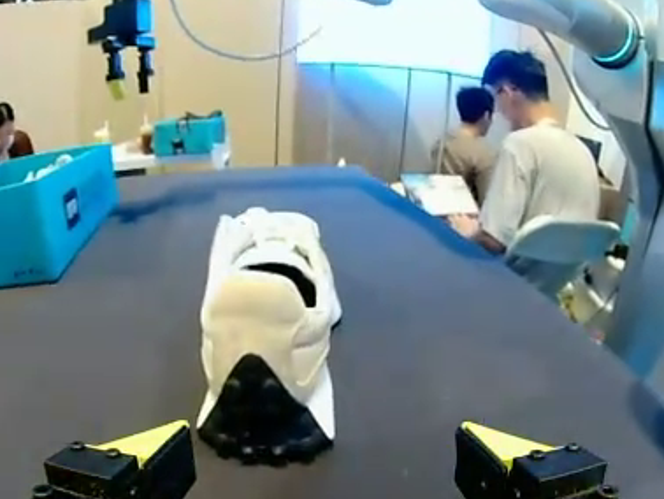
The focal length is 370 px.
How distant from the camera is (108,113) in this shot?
2185 mm

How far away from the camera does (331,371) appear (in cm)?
29.7

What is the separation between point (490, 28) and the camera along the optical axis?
1478 millimetres

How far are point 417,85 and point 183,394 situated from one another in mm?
2320

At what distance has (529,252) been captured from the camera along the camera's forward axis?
0.924 metres

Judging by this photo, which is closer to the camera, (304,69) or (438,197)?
(438,197)

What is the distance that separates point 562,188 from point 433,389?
2.804 feet

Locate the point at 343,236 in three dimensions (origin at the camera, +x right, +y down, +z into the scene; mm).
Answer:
(18, -21, 584)

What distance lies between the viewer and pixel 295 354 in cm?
19.5

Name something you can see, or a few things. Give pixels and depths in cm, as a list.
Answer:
- shoe (267, 308): 18.4 cm

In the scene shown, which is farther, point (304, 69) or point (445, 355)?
point (304, 69)

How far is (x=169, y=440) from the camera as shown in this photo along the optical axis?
89 mm

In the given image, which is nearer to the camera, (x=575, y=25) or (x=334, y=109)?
(x=575, y=25)

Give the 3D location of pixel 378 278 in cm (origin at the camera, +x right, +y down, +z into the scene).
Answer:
(5.8, 3.6, 45.7)

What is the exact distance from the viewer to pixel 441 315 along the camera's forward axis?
386 millimetres

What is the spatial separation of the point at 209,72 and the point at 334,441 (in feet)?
7.980

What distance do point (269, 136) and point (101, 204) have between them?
1.829 m

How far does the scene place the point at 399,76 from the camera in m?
2.140
